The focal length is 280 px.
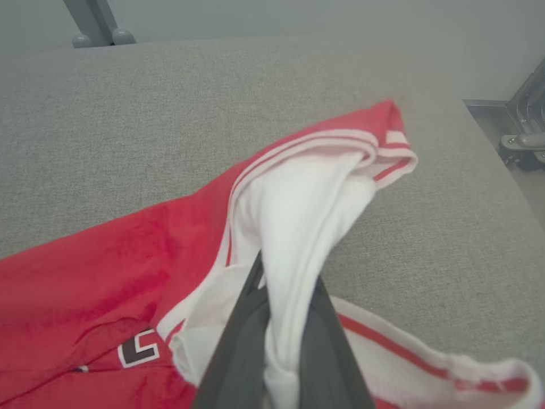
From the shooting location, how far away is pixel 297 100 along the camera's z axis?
275 millimetres

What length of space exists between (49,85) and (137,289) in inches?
9.52

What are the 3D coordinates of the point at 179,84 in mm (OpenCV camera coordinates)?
(-92, -119, 278)

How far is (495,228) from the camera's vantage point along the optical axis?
0.211 metres

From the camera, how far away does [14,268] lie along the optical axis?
16.3cm

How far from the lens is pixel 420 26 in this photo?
0.547 m

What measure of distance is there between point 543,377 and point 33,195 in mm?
361

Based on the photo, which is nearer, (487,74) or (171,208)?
(171,208)

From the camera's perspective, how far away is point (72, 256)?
0.555 feet

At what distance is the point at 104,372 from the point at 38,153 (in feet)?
0.585

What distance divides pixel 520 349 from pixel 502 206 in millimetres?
110

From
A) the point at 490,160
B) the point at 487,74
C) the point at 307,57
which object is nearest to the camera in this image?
the point at 490,160

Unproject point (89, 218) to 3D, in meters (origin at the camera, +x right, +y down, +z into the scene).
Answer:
(-0.127, 0.010, 0.195)

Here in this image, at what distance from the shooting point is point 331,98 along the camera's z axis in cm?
27.9

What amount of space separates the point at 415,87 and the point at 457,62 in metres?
0.462

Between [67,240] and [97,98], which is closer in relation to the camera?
[67,240]

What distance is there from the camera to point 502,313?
0.180m

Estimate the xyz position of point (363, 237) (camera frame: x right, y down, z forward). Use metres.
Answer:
(0.066, 0.024, 0.204)

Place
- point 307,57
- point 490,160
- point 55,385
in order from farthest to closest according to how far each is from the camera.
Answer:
point 307,57 > point 490,160 > point 55,385

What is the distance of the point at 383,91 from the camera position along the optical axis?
0.291m

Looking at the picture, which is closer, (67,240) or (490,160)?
(67,240)

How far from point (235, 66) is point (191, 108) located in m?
0.082

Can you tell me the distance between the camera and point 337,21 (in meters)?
0.538
